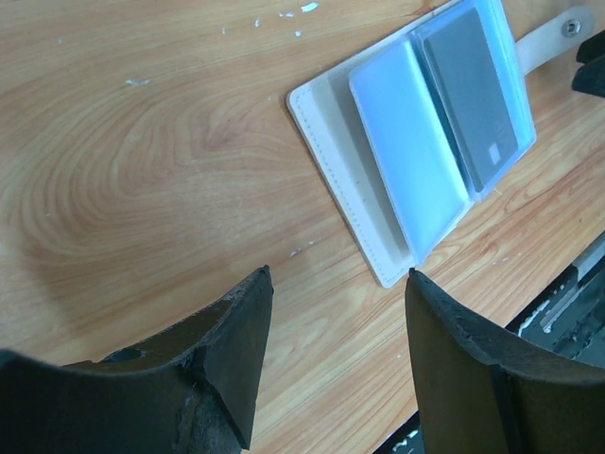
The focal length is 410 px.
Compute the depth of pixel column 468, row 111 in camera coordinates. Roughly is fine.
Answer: About 21 centimetres
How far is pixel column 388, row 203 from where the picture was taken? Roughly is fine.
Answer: About 20 centimetres
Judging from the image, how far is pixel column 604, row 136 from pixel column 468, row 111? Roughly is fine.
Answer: About 19 centimetres
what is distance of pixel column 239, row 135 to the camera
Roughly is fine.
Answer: About 16 centimetres
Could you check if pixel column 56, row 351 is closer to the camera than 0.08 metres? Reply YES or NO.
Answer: NO
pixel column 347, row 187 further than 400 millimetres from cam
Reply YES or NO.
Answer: NO
